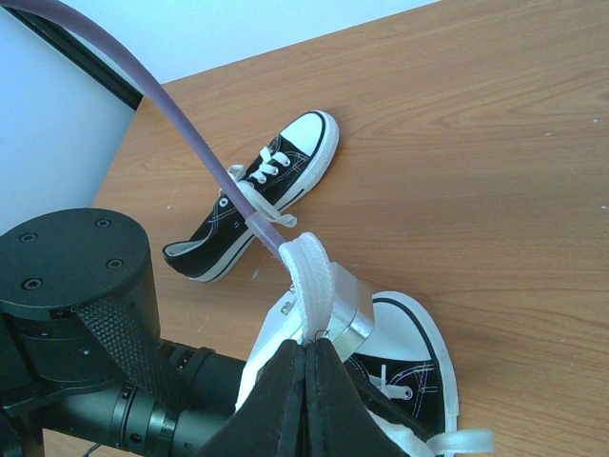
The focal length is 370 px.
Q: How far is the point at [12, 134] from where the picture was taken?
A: 24.6 in or so.
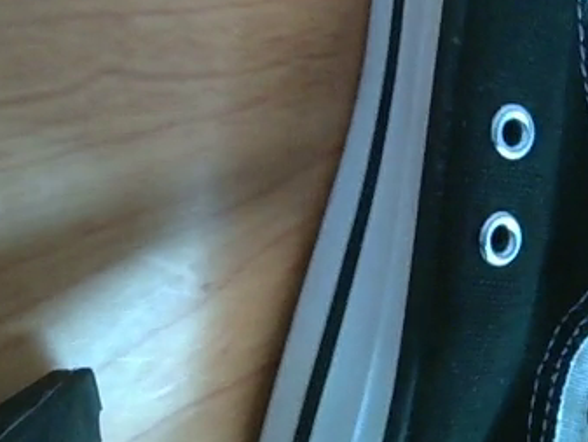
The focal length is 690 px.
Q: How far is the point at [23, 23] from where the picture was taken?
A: 3.5 in or so.
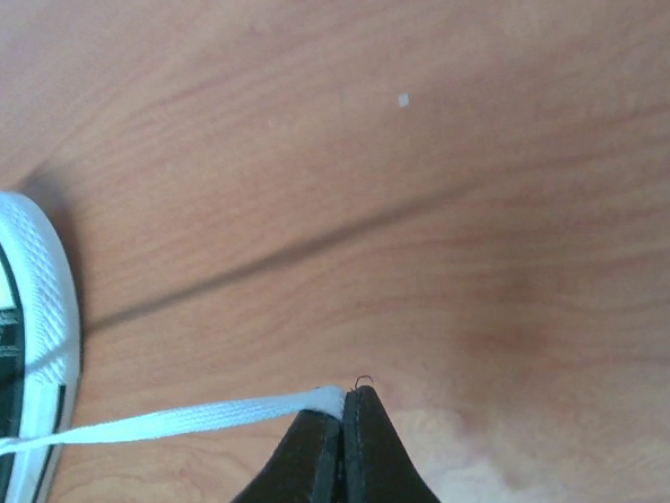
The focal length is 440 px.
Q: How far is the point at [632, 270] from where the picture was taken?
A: 4.9 in or so.
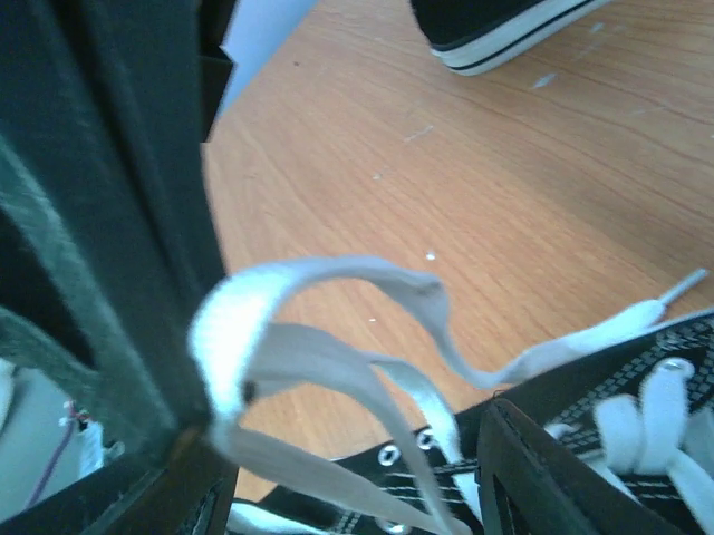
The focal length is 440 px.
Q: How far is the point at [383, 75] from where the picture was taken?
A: 14.7 in or so.
